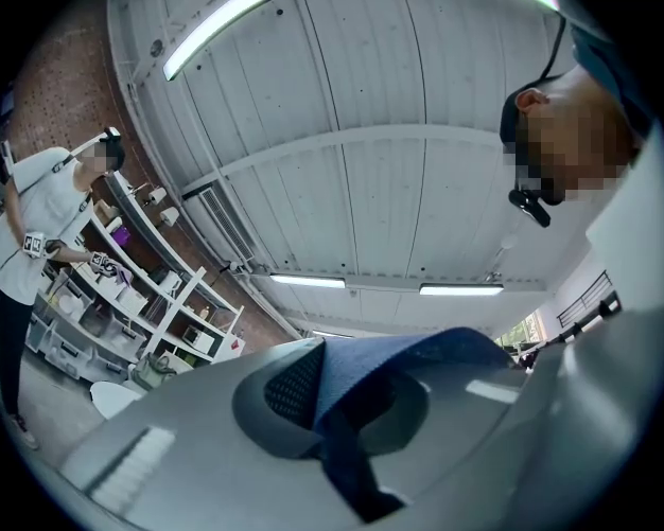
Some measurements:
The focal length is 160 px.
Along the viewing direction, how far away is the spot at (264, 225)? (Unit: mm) 2273 mm.
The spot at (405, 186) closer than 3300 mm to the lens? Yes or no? Yes.
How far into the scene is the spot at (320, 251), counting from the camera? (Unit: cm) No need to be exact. 244 cm.
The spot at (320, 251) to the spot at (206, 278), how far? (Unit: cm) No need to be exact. 222 cm.
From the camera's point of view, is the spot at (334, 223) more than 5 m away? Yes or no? No.
